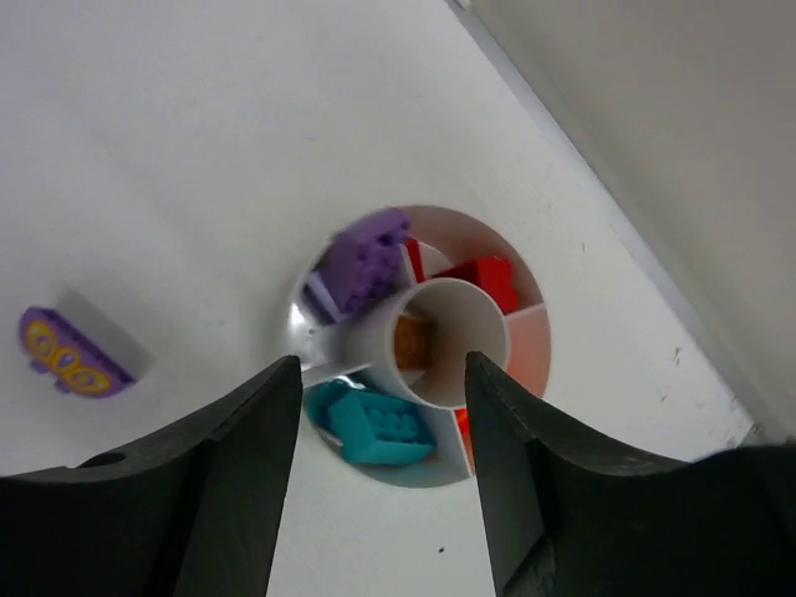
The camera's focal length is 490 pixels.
**If x were measured leftward from the right edge, which of the purple lego seen at [59, 348] and the image centre would have the higher x, the object or the centre?**
the object

**Which way should the purple lego seen at [59, 348] slide to reach the nearer side edge of the photo, right or left?**
left

